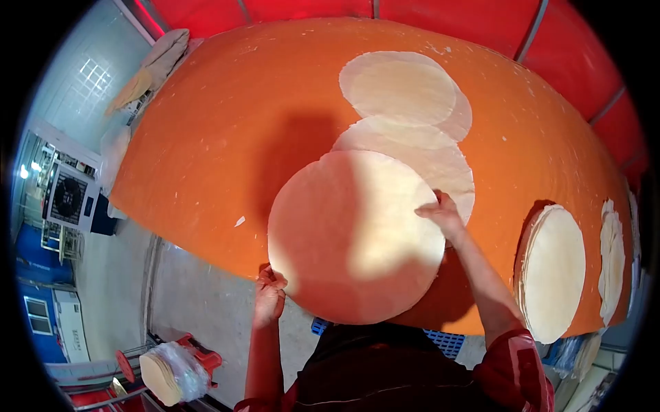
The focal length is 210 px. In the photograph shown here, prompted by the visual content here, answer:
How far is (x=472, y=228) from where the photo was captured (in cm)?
42.8

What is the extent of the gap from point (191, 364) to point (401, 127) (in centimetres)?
194.5

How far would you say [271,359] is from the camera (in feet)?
1.030

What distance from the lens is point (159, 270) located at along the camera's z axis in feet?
5.151

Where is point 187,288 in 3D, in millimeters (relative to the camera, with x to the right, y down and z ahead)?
(-1297, 594, 1474)

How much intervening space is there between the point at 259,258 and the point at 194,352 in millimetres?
1594

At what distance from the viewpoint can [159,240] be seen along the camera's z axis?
5.334ft

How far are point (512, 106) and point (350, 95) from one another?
25.64 inches

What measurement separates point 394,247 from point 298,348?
4.075ft

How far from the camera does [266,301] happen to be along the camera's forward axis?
0.351 metres

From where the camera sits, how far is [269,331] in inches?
13.22

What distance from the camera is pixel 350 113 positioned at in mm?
520

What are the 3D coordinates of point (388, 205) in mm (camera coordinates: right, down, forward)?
(117, -35, 442)

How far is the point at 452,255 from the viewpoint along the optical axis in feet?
1.366

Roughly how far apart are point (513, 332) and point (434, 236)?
267 millimetres

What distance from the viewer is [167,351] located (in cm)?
101.4

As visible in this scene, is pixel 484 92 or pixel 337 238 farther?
pixel 484 92

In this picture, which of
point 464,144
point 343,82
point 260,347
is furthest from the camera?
point 343,82

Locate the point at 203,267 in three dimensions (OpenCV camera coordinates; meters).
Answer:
(-1.054, 0.369, 1.452)

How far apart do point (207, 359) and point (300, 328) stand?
0.951 meters

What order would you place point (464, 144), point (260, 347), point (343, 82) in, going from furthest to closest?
1. point (343, 82)
2. point (464, 144)
3. point (260, 347)

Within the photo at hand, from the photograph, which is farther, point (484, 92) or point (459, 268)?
point (484, 92)
